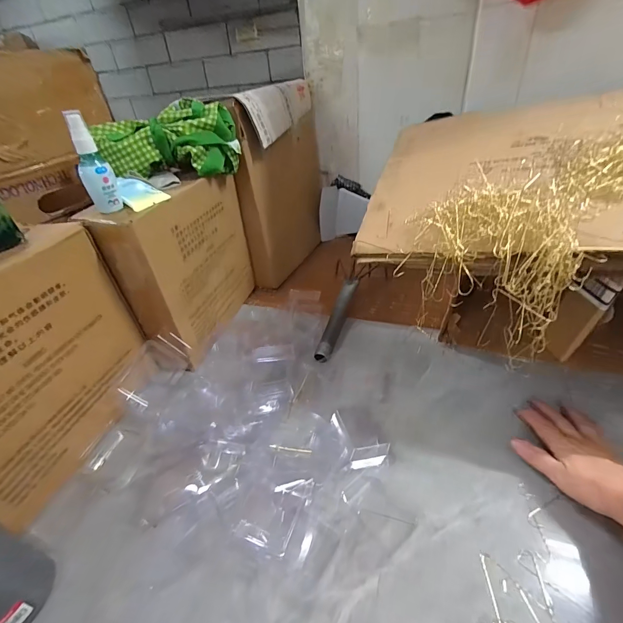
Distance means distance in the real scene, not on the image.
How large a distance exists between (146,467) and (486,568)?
16.18 inches

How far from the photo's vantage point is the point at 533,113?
515 millimetres

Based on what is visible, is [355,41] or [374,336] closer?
[374,336]

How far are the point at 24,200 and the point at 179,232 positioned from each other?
0.909 feet

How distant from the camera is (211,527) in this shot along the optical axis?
0.388m

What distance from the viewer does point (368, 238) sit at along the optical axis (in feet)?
1.476

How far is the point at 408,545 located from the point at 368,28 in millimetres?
946

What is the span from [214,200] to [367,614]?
608mm

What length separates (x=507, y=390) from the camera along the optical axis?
0.506 meters

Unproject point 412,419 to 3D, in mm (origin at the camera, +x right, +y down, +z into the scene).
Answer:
(143, 153, 492)

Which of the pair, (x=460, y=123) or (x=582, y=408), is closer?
(x=582, y=408)

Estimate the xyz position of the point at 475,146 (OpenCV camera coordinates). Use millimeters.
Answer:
(240, -242, 507)

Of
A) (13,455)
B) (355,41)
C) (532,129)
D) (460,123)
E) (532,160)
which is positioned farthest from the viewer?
(355,41)

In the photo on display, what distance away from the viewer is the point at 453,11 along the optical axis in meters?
0.688

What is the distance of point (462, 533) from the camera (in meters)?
0.364

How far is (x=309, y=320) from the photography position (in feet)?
2.102

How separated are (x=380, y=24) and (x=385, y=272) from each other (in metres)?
0.529

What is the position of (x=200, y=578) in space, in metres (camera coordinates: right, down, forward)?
(-0.114, 0.275, 0.355)

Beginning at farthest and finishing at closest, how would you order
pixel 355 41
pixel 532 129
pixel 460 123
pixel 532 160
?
pixel 355 41, pixel 460 123, pixel 532 129, pixel 532 160

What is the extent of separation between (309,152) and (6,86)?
0.578 meters

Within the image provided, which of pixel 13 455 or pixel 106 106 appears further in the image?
pixel 106 106

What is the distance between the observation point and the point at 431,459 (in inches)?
17.18

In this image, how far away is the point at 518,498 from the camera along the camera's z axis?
38.9 centimetres
